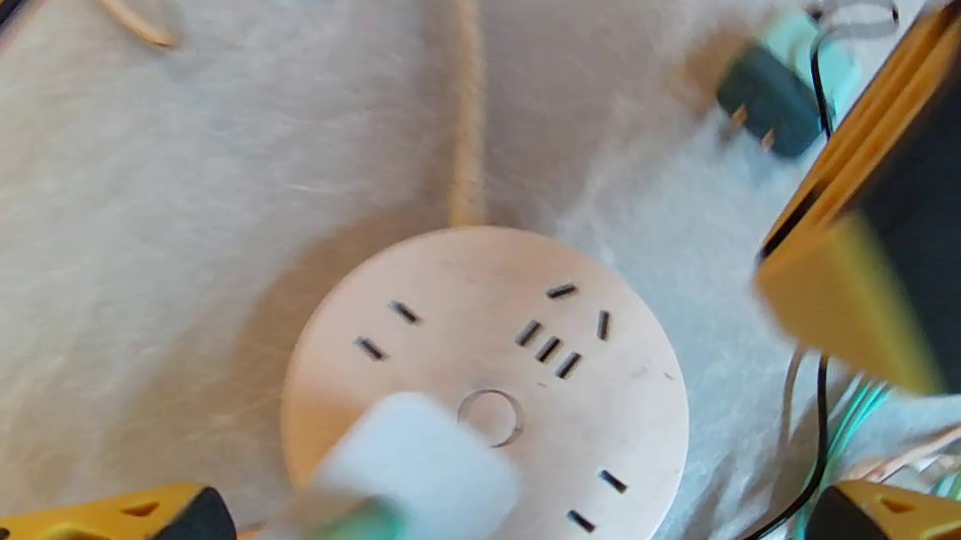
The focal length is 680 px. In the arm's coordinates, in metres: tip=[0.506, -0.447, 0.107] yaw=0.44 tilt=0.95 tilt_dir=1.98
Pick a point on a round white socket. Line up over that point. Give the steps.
Round white socket: at (461, 342)
Spot straight below the gripper: (453, 506)
Gap right in the image ~ 0.002 m
Gap up in the image ~ 0.041 m
Image right, in the arm's axes = (cos(yaw), sin(yaw)) = (cos(0.44), sin(0.44)) = (0.905, 0.426)
Image up, in the arm's axes = (-sin(yaw), cos(yaw)) = (-0.426, 0.905)
Move = gap right * image right + gap up * image up = 0.002 * (0.905, 0.426) + 0.041 * (-0.426, 0.905) = (-0.016, 0.038) m
Goal = tip + move = (0.506, -0.447) + (-0.016, 0.038) = (0.490, -0.409) m
Distance to move = sqrt((-0.016)**2 + 0.038**2) = 0.041 m
Lined up before the move (within 0.02 m)? 0.041 >= 0.02, so no
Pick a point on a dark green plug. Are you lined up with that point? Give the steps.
Dark green plug: at (764, 102)
Spot straight below the gripper: (453, 506)
Gap right in the image ~ 0.106 m
Gap up in the image ~ 0.127 m
Image right, in the arm's axes = (cos(yaw), sin(yaw)) = (cos(0.44), sin(0.44)) = (0.905, 0.426)
Image up, in the arm's axes = (-sin(yaw), cos(yaw)) = (-0.426, 0.905)
Move = gap right * image right + gap up * image up = 0.106 * (0.905, 0.426) + 0.127 * (-0.426, 0.905) = (0.042, 0.160) m
Goal = tip + move = (0.506, -0.447) + (0.042, 0.160) = (0.548, -0.287) m
Distance to move = sqrt(0.042**2 + 0.160**2) = 0.165 m
Lined up (within 0.02 m)? 0.165 >= 0.02, so no
